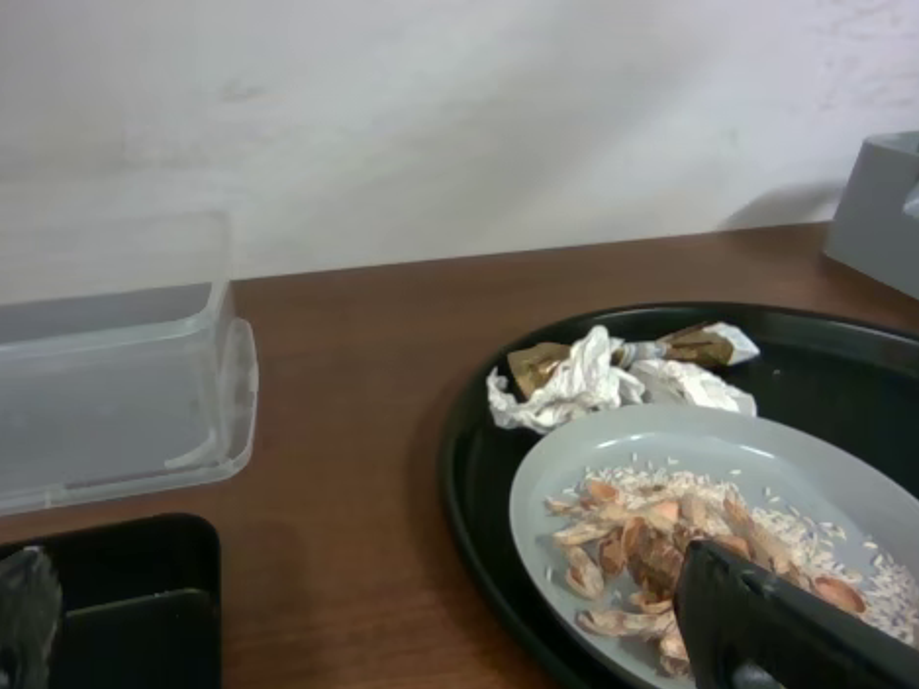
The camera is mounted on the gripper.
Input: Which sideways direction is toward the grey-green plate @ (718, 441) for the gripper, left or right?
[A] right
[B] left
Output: A
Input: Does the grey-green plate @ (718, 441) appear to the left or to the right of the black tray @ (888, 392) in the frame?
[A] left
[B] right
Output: A
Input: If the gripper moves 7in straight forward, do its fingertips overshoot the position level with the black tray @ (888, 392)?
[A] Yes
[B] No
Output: B
